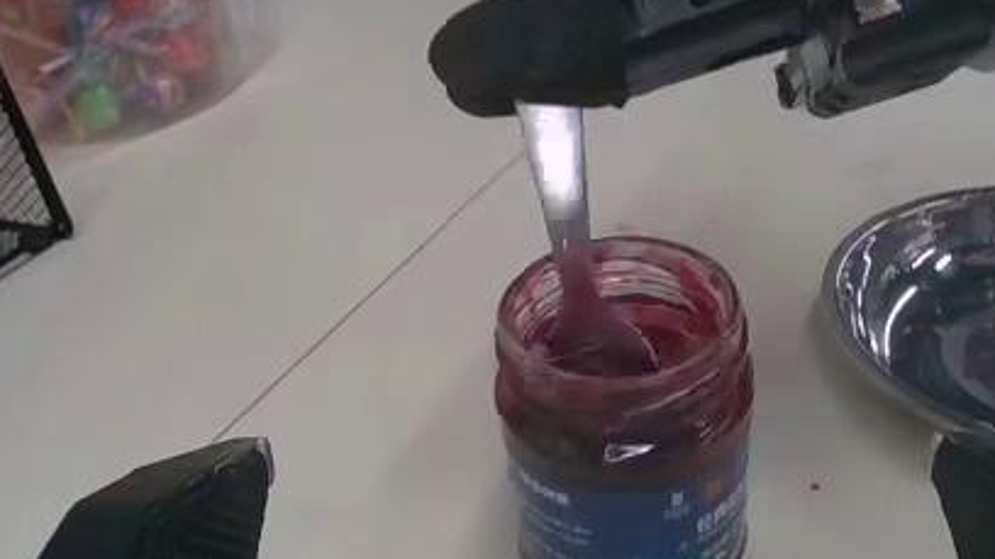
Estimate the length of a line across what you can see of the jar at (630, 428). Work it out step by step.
Physical size ≈ 5.2 cm
Edges: (503, 428), (747, 428)
Size in the image = 747 - 503 = 244 px
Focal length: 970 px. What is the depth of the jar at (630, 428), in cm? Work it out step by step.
Depth = focal length * physical size / size in the image = 970 * 5.2 / 244 = 20.7 cm
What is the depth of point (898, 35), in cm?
17.4
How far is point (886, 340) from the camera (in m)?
0.293
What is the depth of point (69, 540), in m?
0.072
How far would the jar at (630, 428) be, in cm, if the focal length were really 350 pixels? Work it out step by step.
Depth = focal length * physical size / size in the image = 350 * 5.2 / 244 = 7.5 cm
